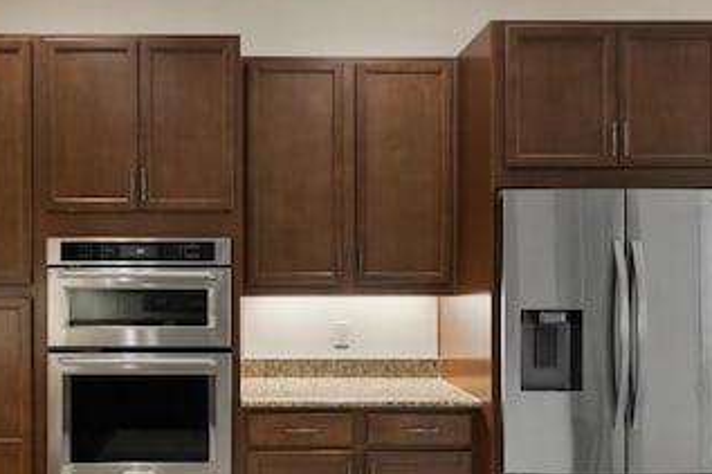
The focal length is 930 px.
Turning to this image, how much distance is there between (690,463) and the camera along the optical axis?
3.60 meters

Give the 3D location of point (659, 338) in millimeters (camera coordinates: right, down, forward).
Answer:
(1119, 380, 3585)

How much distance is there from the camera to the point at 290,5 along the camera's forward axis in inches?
177

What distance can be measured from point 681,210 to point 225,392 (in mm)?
1877

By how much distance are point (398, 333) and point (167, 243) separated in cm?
131

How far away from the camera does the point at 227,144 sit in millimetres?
3774

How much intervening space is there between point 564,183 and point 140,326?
5.77 feet

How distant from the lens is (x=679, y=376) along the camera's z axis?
3594mm

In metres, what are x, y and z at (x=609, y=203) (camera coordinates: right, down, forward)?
(0.93, -0.12, 3.56)

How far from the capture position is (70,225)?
3.68 meters

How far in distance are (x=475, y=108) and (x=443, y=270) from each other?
72cm

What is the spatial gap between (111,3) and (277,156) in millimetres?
1178

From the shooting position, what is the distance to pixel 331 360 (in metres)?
4.43

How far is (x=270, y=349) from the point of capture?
441cm

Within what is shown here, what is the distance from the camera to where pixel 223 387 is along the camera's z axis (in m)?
3.72

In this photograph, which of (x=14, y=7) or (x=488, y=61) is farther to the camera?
(x=14, y=7)

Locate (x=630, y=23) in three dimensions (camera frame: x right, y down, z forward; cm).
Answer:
(104, -81, 373)

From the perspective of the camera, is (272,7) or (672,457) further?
(272,7)

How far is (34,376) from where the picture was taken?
3636 millimetres

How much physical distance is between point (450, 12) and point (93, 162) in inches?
75.3
